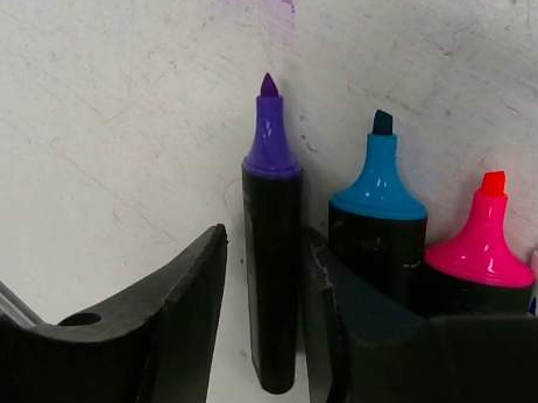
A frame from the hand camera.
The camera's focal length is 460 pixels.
What's the actual width across the uncapped purple-tipped marker? (Unit: centimetres)
=> about 1.6 centimetres
What would the uncapped purple-tipped marker measure tip to tip? (Unit: centimetres)
=> about 10.3 centimetres
